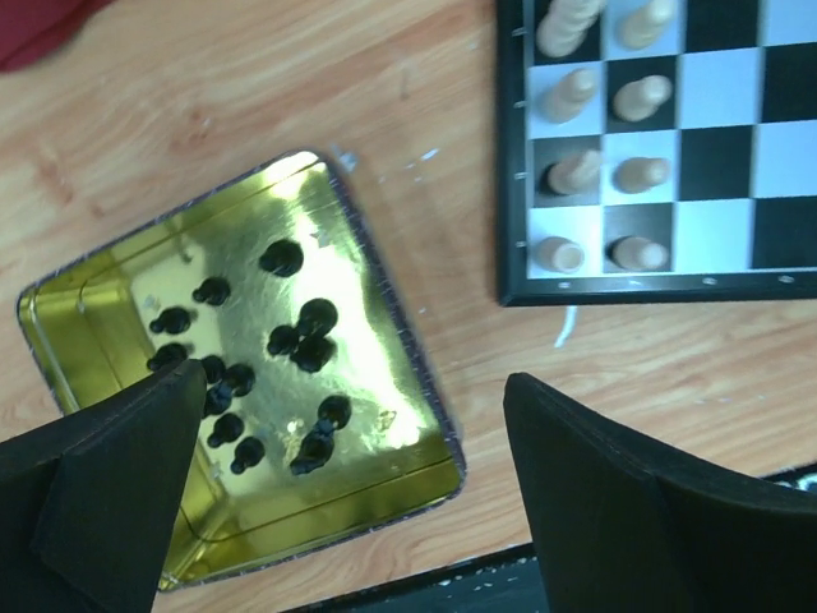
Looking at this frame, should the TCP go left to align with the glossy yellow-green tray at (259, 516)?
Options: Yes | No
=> Yes
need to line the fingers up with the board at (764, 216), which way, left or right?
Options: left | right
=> right
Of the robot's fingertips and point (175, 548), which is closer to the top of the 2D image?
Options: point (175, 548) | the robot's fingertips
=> the robot's fingertips
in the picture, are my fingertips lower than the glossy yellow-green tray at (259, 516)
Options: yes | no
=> no
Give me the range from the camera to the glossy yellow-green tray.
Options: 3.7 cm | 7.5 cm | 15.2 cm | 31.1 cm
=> 31.1 cm
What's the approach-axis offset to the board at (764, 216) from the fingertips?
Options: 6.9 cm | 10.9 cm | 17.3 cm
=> 10.9 cm
